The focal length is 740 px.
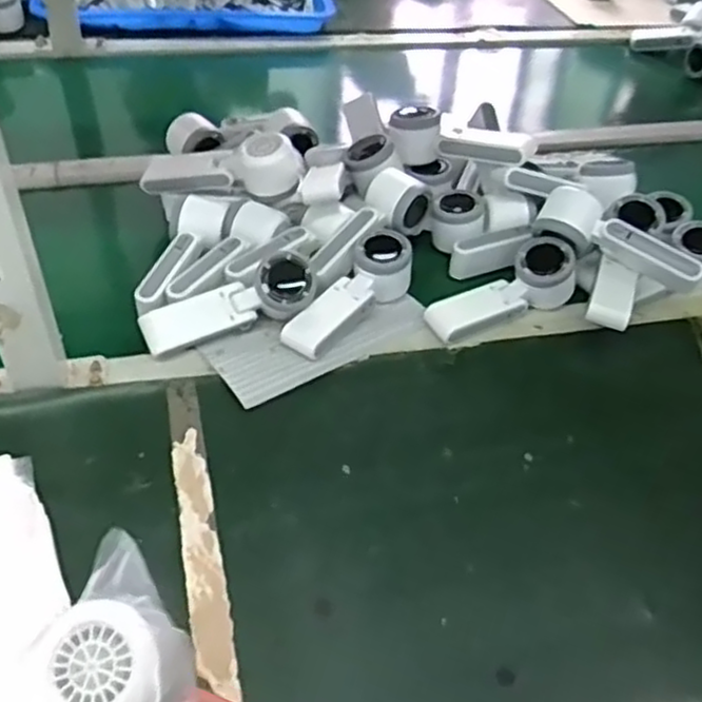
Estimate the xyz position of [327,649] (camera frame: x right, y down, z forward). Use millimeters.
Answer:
(-16, 204, 502)

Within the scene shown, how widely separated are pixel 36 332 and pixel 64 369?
6.6 cm

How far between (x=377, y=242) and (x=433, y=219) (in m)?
0.103

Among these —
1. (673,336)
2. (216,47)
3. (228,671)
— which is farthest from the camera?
(216,47)

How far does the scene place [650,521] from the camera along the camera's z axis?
0.603 m

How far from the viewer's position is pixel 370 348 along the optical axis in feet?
2.280

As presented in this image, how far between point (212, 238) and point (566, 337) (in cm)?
37.1

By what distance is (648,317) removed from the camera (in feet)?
2.545

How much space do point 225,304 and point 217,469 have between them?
16.6cm

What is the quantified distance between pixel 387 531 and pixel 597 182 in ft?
1.519

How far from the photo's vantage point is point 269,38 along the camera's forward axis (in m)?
1.171

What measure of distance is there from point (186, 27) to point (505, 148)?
24.91 inches

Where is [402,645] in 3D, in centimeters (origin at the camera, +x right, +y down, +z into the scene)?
(3.5, 20.3, 50.6)

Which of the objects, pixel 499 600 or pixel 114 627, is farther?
pixel 499 600

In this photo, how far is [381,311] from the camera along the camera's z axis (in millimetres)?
734

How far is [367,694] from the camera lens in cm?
48.5

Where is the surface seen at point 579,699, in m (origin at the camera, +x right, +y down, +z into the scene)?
(0.152, 0.232, 0.490)

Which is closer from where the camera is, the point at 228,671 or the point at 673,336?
the point at 228,671

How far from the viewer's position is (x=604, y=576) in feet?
1.792

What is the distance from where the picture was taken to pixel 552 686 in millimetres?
492

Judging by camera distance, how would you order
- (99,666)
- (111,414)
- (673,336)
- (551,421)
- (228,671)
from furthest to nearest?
(673,336)
(551,421)
(111,414)
(228,671)
(99,666)

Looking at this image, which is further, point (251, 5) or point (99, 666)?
point (251, 5)

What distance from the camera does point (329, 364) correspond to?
671mm
